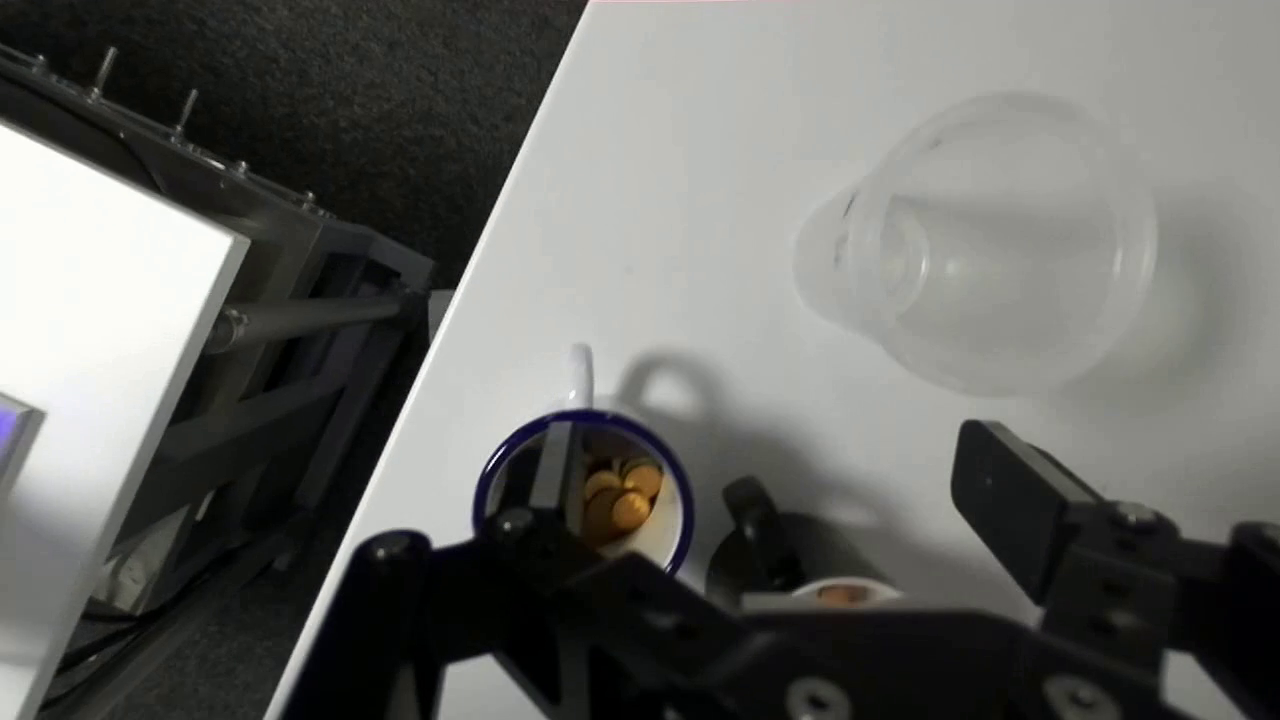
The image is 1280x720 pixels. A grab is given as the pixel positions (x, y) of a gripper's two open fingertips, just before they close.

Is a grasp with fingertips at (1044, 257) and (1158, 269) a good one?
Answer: Yes

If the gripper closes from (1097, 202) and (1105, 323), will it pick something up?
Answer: No

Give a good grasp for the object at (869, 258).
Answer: [[1022, 190], [1049, 85]]

